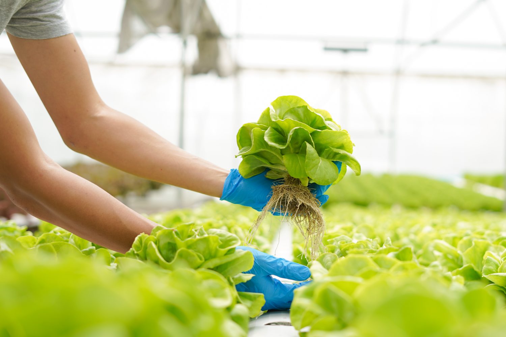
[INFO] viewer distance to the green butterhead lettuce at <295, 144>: 102.2 cm.
